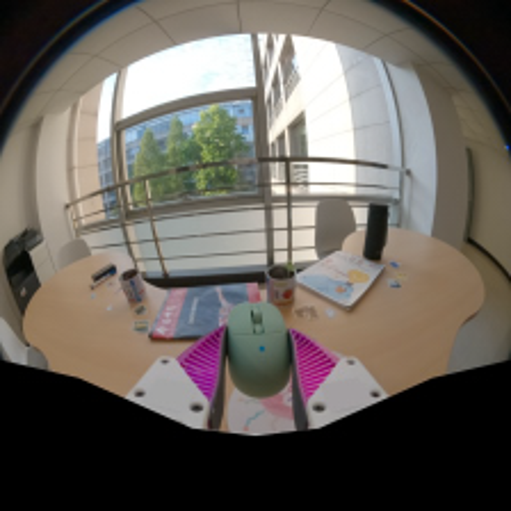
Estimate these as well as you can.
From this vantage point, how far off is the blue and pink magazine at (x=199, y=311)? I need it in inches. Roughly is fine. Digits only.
19
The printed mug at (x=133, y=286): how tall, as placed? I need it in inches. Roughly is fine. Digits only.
3
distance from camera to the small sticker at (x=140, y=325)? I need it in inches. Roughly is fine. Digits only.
17
